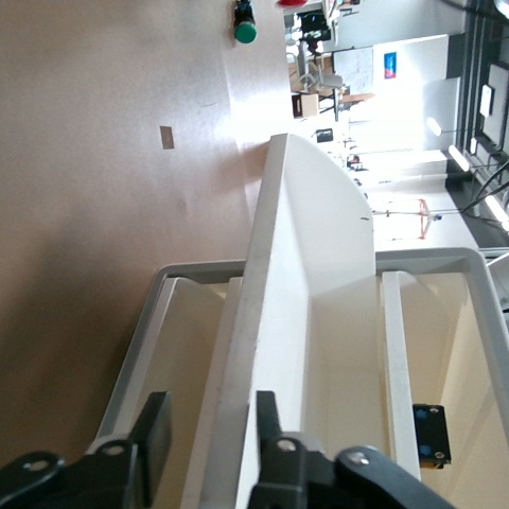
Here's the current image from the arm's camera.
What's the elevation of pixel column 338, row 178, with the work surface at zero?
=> Approx. 181 mm.
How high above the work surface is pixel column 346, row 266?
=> Approx. 183 mm.
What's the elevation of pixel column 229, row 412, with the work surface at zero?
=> Approx. 142 mm.
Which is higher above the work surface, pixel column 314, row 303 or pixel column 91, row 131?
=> Pixel column 314, row 303.
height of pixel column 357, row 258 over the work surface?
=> Approx. 192 mm.
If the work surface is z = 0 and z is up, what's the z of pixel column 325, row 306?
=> Approx. 163 mm.
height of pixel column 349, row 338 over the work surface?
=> Approx. 183 mm.
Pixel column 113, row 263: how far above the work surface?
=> Approx. 0 mm.
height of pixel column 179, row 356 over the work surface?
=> Approx. 28 mm.
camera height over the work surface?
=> Approx. 189 mm.
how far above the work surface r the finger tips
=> Approx. 133 mm.
